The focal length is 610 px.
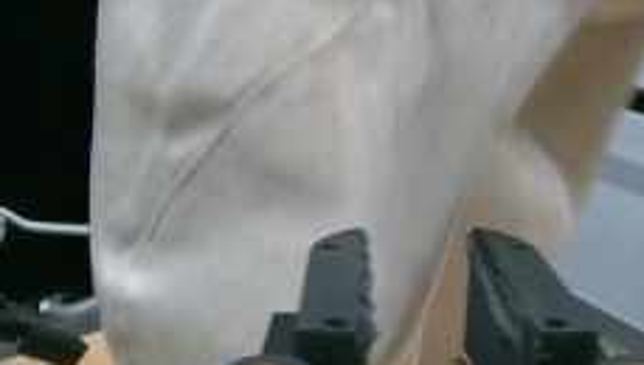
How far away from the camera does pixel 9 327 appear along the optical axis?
1.339ft

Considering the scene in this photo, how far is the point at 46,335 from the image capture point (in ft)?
1.38

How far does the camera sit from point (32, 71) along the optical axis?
0.97 meters

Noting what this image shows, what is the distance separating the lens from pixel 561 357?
7.2 cm

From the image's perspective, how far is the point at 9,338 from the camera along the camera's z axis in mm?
411

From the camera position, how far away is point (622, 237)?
1.58m

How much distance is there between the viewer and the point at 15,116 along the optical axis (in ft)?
3.20

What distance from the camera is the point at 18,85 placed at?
0.97 m
